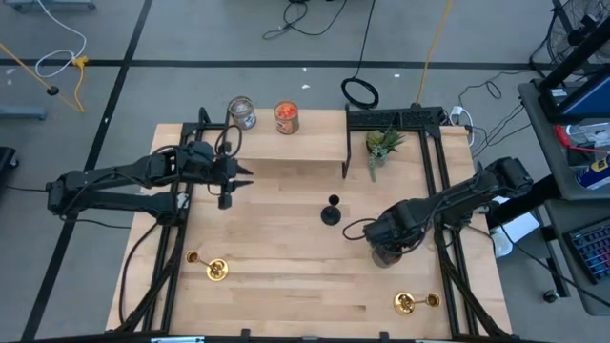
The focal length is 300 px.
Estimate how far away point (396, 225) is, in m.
0.753
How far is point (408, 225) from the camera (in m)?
0.700
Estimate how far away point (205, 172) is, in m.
0.779
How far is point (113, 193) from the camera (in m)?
0.823
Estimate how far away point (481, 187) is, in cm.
65.3
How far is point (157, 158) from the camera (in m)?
0.724
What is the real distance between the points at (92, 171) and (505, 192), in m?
0.933
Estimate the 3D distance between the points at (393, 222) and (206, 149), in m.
0.490
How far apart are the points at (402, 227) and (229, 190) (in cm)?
45.1
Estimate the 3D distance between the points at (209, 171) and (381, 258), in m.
0.524
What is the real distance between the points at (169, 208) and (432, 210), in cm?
73.0
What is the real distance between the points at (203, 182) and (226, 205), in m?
0.084
